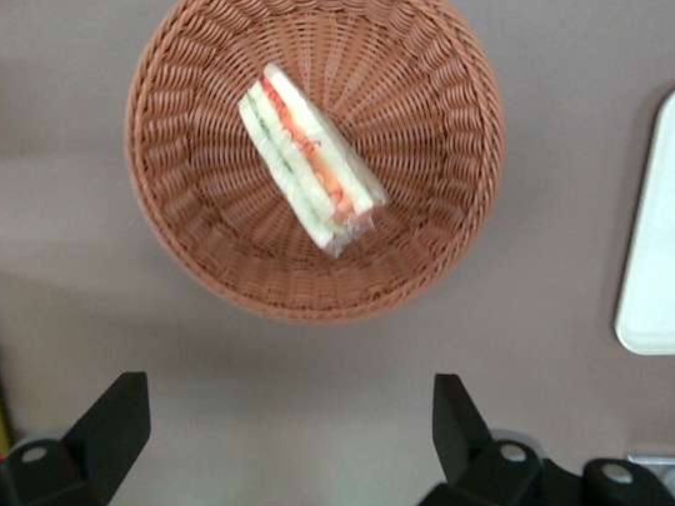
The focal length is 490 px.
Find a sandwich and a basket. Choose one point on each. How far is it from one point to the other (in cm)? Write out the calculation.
Sandwich: pixel (309, 163), depth ≈ 33.2 cm
Basket: pixel (419, 81), depth ≈ 39.5 cm
Gap across the image ≈ 11.5 cm
Depth gap = 39.5 − 33.2 = 6.3 cm
Distance = √(gap across the image² + depth gap²) = √(11.5² + 6.3²) = 13.1 cm
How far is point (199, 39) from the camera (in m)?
0.367
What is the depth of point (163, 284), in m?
0.480
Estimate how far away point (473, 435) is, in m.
0.113
